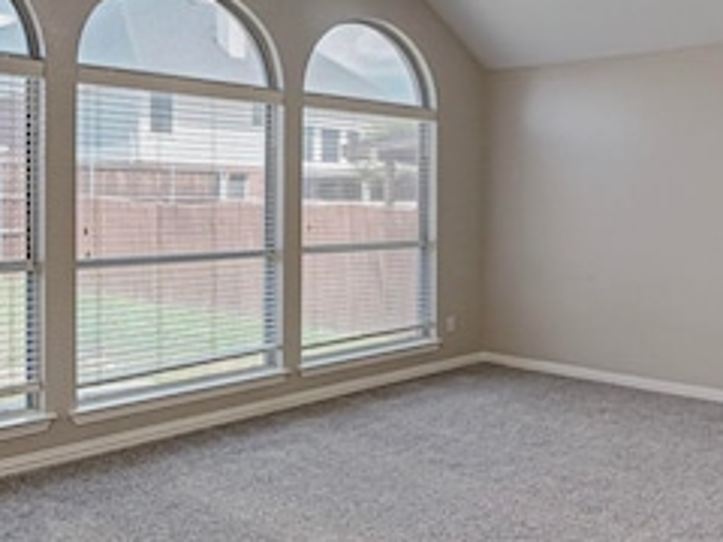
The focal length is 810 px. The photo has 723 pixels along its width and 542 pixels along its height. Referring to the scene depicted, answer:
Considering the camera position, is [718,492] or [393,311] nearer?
[718,492]

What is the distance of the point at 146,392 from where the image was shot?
4948mm

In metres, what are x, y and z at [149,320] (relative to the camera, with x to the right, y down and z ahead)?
(-1.14, 0.26, 4.98)

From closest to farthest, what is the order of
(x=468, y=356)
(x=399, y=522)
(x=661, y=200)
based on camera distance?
(x=399, y=522)
(x=661, y=200)
(x=468, y=356)

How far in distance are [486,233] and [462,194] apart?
42 cm

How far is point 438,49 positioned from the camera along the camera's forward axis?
6.20m

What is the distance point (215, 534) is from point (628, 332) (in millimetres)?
3384

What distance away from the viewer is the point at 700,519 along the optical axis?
3.32 m

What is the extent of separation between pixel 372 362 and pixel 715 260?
2502 mm

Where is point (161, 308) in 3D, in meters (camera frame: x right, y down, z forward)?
(-1.09, 0.19, 5.03)

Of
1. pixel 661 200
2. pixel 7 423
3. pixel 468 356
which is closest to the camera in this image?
pixel 7 423

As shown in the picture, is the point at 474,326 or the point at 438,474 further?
the point at 474,326

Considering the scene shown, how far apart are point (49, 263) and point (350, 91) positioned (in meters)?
2.29

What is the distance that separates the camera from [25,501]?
406 cm

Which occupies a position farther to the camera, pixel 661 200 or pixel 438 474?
pixel 661 200

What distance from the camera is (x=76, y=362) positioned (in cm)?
470

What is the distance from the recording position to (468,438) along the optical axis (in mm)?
4654

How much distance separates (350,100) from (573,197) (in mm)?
1820

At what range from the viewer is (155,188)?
496 cm

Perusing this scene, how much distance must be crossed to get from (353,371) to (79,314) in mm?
1900

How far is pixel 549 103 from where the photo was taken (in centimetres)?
612

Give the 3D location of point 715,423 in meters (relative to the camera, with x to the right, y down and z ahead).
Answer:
(2.14, 0.91, 4.67)

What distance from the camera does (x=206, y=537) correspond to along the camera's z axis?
3.52 m
